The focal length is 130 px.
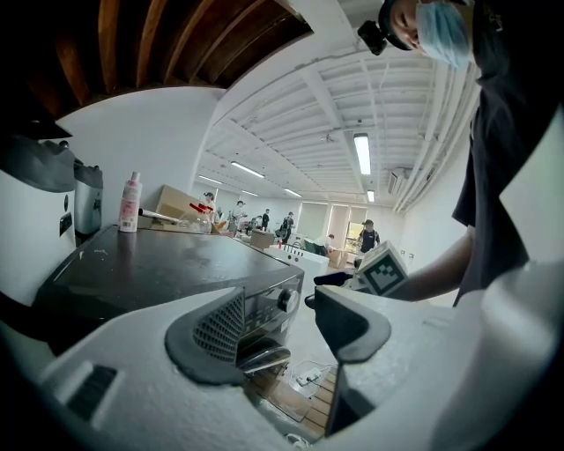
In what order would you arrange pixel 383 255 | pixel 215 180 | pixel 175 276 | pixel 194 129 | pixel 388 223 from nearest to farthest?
pixel 383 255 → pixel 175 276 → pixel 194 129 → pixel 388 223 → pixel 215 180

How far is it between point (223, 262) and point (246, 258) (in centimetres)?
9.2

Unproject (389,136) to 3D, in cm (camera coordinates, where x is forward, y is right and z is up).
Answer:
(153.8, 167.3, 137.6)

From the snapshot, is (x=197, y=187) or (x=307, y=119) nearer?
(x=307, y=119)

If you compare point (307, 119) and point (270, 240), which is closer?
point (307, 119)

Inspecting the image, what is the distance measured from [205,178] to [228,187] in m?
0.973

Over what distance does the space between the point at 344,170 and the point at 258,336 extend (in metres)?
3.706

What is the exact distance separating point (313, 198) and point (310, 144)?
2424 millimetres

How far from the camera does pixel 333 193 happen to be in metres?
4.370

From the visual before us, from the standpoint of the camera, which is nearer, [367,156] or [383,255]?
[383,255]

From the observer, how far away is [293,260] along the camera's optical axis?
3.111m

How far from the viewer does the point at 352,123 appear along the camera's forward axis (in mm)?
1613

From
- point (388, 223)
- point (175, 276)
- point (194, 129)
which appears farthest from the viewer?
point (388, 223)

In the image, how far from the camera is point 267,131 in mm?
2304

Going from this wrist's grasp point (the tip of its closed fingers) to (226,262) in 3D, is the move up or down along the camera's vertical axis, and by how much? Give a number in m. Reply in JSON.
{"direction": "down", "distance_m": 0.060}

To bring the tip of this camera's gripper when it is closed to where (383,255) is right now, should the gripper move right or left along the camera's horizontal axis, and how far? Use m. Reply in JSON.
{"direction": "right", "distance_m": 0.153}

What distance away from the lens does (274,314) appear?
0.964ft

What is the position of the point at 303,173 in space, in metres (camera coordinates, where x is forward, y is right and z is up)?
(3.973, 0.650, 1.567)

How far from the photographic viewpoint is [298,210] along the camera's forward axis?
468.9cm

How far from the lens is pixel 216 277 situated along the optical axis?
0.838 feet

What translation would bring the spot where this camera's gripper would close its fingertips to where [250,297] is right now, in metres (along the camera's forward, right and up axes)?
(0.117, -0.068, -0.086)

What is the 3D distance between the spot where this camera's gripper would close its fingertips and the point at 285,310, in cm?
26.6

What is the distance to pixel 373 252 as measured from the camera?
225mm

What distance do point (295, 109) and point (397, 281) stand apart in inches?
89.11

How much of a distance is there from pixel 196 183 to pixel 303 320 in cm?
591.7

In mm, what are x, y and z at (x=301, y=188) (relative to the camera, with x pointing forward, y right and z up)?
(4691, 690, 1242)

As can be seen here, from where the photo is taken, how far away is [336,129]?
5.349 feet
